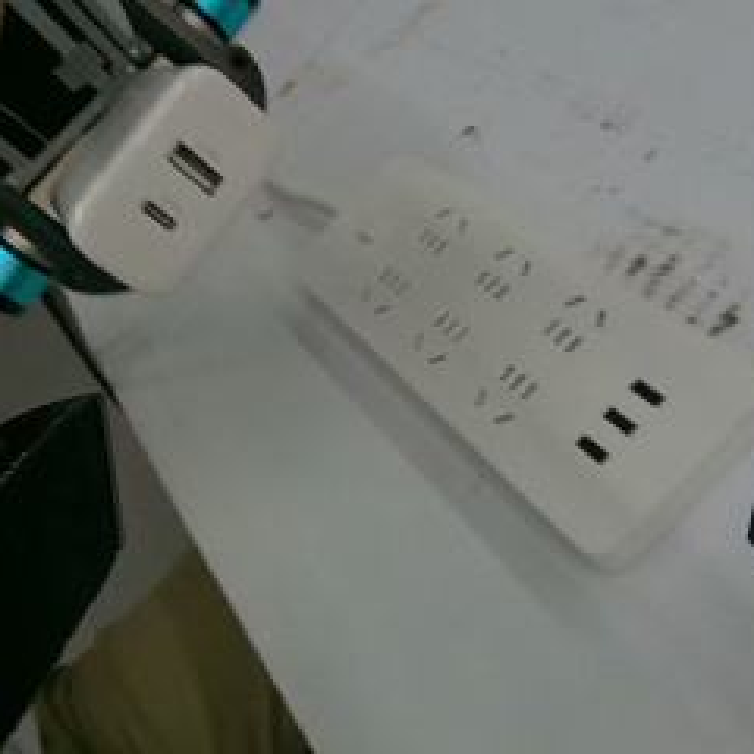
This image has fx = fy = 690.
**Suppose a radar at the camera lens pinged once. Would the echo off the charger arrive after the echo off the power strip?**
No.

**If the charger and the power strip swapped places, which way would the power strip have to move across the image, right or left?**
Left.

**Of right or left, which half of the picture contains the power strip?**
Right.

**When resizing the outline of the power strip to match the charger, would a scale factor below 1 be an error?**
No.

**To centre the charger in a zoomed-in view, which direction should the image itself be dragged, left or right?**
Right.

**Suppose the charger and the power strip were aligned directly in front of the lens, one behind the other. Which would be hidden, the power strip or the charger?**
The power strip.

